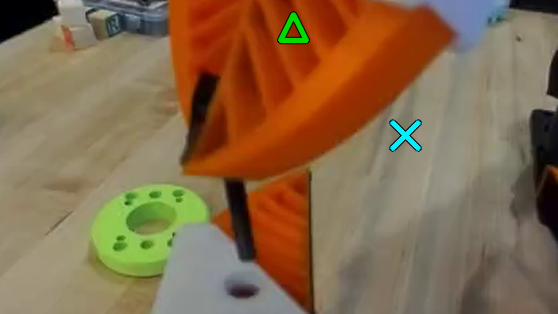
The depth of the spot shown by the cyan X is fifty-three centimetres.
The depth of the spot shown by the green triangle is twelve centimetres.
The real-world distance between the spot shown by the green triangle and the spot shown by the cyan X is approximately forty-three centimetres.
